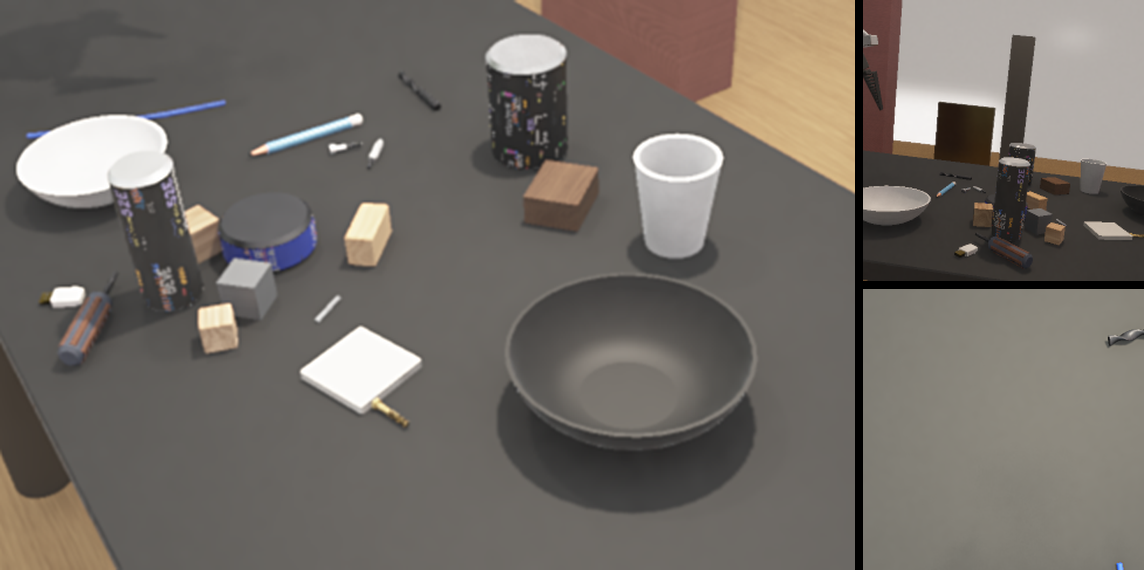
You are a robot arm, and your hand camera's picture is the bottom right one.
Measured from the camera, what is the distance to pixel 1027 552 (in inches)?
12.03

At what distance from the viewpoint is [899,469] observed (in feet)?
1.026

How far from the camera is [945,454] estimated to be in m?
0.319

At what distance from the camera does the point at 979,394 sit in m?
0.334

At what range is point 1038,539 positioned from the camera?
1.013 feet
